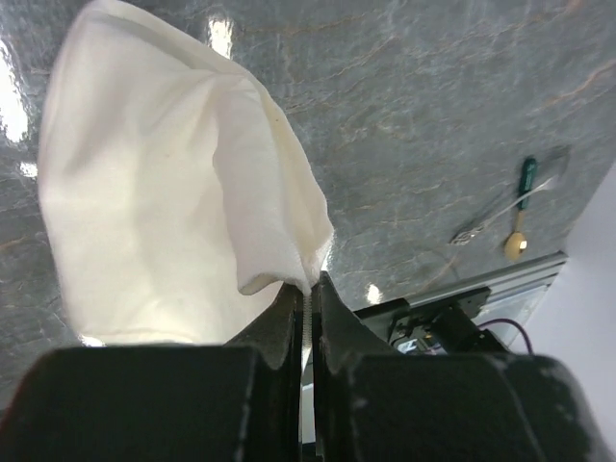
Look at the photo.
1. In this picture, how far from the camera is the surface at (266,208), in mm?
163 millimeters.
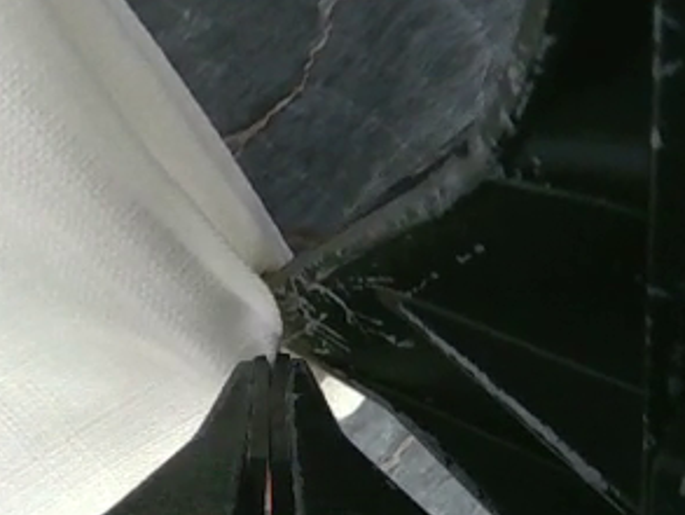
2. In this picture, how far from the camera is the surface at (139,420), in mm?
163 millimeters.
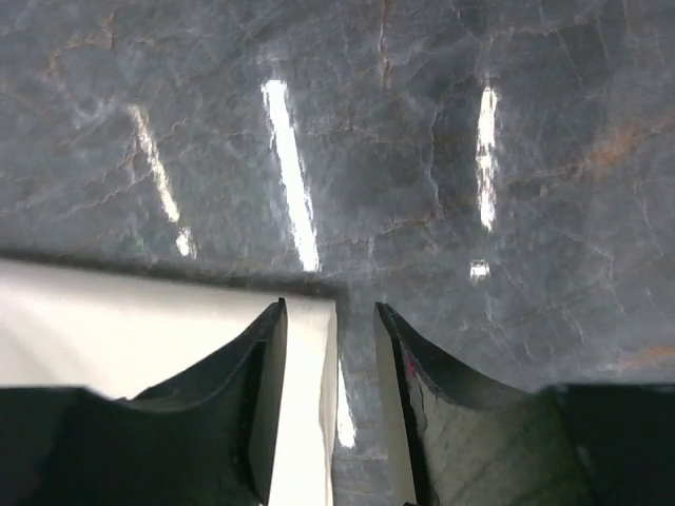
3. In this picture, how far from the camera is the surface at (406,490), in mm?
85 millimeters.
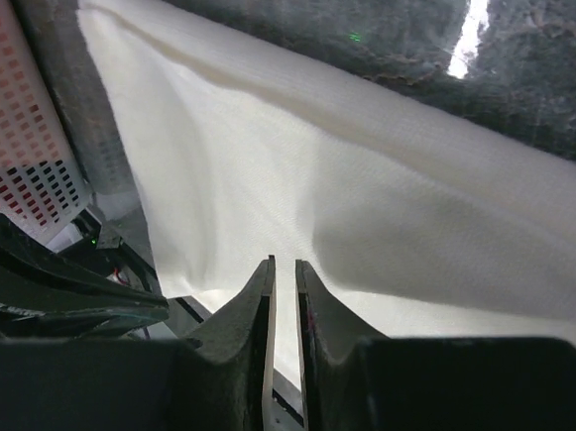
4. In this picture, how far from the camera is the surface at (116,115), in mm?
199 millimeters.
